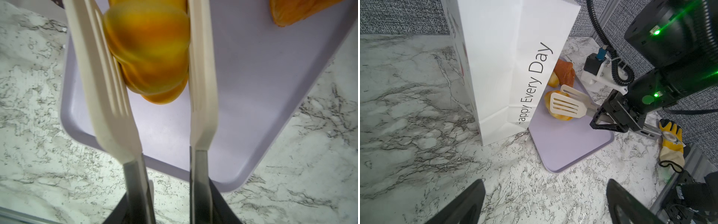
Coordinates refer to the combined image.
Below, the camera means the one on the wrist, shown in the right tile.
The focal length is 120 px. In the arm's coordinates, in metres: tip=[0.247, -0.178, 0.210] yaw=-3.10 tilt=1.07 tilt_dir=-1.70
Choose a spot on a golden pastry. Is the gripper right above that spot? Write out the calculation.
Golden pastry: pixel (553, 81)
Where the gripper would land: (513, 196)
Gap right in the image ≈ 0.090 m
Gap up in the image ≈ 0.310 m
Image right, in the arm's axes = (cos(yaw), sin(yaw)) = (cos(-3.10), sin(-3.10)) = (-0.999, -0.042)
Image up, in the arm's axes = (-sin(yaw), cos(yaw)) = (0.042, -0.999)
Move = gap right · image right + gap up · image up = 0.090 · (-0.999, -0.042) + 0.310 · (0.042, -0.999) = (-0.077, -0.313) m
Target = tip + move = (0.247, -0.178) + (-0.077, -0.313) = (0.170, -0.491) m
Distance to move = √((-0.077)² + (-0.313)²) = 0.322 m
Lined up (within 0.02 m)? 0.322 ≥ 0.02, so no
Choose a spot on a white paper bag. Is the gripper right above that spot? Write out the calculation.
White paper bag: pixel (507, 58)
Where the gripper would land: (513, 196)
Gap right in the image ≈ -0.044 m
Gap up in the image ≈ 0.116 m
Image right, in the arm's axes = (cos(yaw), sin(yaw)) = (cos(-3.10), sin(-3.10)) = (-0.999, -0.042)
Image up, in the arm's axes = (-sin(yaw), cos(yaw)) = (0.042, -0.999)
Move = gap right · image right + gap up · image up = -0.044 · (-0.999, -0.042) + 0.116 · (0.042, -0.999) = (0.049, -0.114) m
Target = tip + move = (0.247, -0.178) + (0.049, -0.114) = (0.296, -0.292) m
Distance to move = √(0.049² + (-0.114)²) = 0.124 m
Lined up (within 0.02 m)? 0.124 ≥ 0.02, so no
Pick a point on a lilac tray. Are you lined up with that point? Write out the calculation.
Lilac tray: pixel (569, 143)
Where the gripper would land: (513, 196)
Gap right in the image ≈ 0.140 m
Gap up in the image ≈ 0.121 m
Image right, in the arm's axes = (cos(yaw), sin(yaw)) = (cos(-3.10), sin(-3.10)) = (-0.999, -0.042)
Image up, in the arm's axes = (-sin(yaw), cos(yaw)) = (0.042, -0.999)
Move = gap right · image right + gap up · image up = 0.140 · (-0.999, -0.042) + 0.121 · (0.042, -0.999) = (-0.135, -0.127) m
Target = tip + move = (0.247, -0.178) + (-0.135, -0.127) = (0.112, -0.305) m
Distance to move = √((-0.135)² + (-0.127)²) = 0.185 m
Lined up (within 0.02 m)? 0.185 ≥ 0.02, so no
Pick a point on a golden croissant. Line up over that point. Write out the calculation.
Golden croissant: pixel (558, 116)
Where the gripper would land: (513, 196)
Gap right in the image ≈ 0.091 m
Gap up in the image ≈ 0.170 m
Image right, in the arm's axes = (cos(yaw), sin(yaw)) = (cos(-3.10), sin(-3.10)) = (-0.999, -0.042)
Image up, in the arm's axes = (-sin(yaw), cos(yaw)) = (0.042, -0.999)
Move = gap right · image right + gap up · image up = 0.091 · (-0.999, -0.042) + 0.170 · (0.042, -0.999) = (-0.084, -0.174) m
Target = tip + move = (0.247, -0.178) + (-0.084, -0.174) = (0.163, -0.352) m
Distance to move = √((-0.084)² + (-0.174)²) = 0.193 m
Lined up already (within 0.02 m)? 0.193 ≥ 0.02, so no
